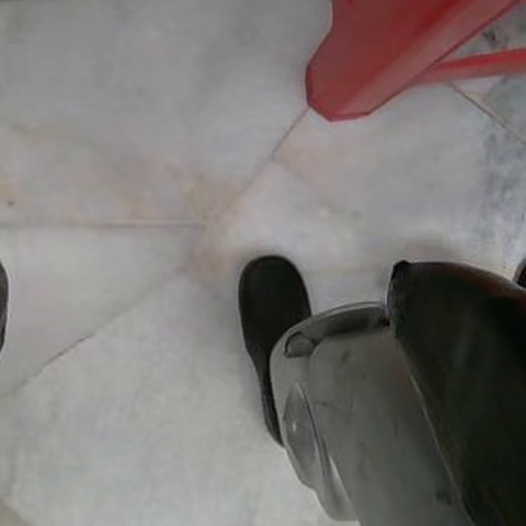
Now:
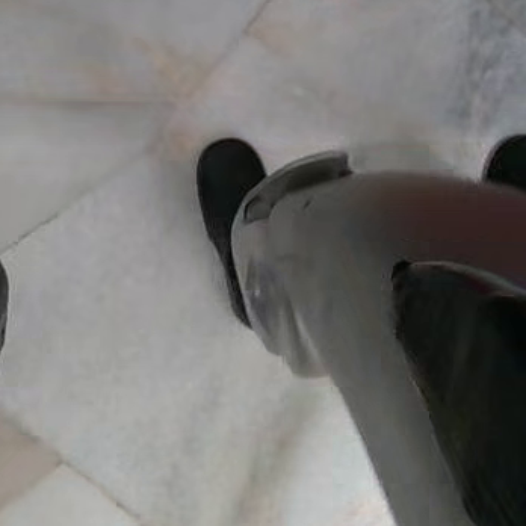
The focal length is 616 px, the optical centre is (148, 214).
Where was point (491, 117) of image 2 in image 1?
[515, 235]
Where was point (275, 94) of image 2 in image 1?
[301, 216]
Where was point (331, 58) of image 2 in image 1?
[354, 181]
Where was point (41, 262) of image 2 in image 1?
[76, 379]
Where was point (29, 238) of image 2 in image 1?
[65, 356]
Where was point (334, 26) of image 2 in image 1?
[355, 152]
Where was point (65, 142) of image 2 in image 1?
[100, 264]
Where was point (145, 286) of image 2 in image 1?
[178, 404]
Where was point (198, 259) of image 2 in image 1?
[230, 377]
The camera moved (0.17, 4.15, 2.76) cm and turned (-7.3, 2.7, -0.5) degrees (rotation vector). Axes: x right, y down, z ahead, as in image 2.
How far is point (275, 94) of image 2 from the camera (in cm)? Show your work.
Match in image 1: (301, 216)
Lens distortion: small
Without the rotation = (301, 216) rotated by (7.3, -2.7, 0.5) degrees = (272, 139)
Shift in y = 139 − 94 = 45 px
Pixels from centre = 139 − 214 = -75 px
Depth = (focal length × move down − pixels from centre × move ahead) ÷ shift = (616 × 4.15 − (-75) × 2.76) ÷ 45 = (2556.4 − (-207)) ÷ 45 = 2763.4 ÷ 45 = 61.4 cm
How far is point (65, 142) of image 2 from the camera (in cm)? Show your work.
Match in image 1: (100, 264)
Lens distortion: small
Without the rotation = (100, 264) rotated by (7.3, -2.7, 0.5) degrees = (71, 185)
Shift in y = 185 − 142 = 43 px
Pixels from centre = 185 − 214 = -29 px
Depth = (focal length × move down − pixels from centre × move ahead) ÷ shift = (616 × 4.15 − (-29) × 2.76) ÷ 43 = (2556.4 − (-80.04)) ÷ 43 = 2636.44 ÷ 43 = 61.3 cm
